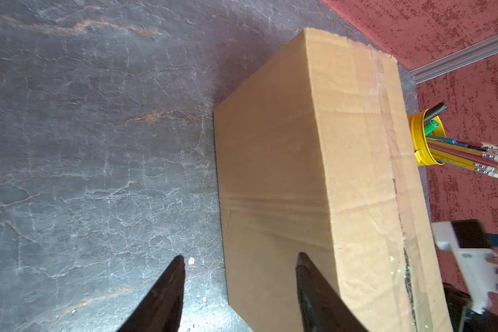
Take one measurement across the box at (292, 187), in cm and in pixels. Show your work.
Actual size ≈ 20.0 cm
Edge pixels: (219, 194), (418, 176)
Size in the image = √((418 - 219)² + (194 - 176)²) = 200 px
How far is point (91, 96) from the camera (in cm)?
21.4
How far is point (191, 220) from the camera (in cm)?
24.3
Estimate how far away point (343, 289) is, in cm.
11.8
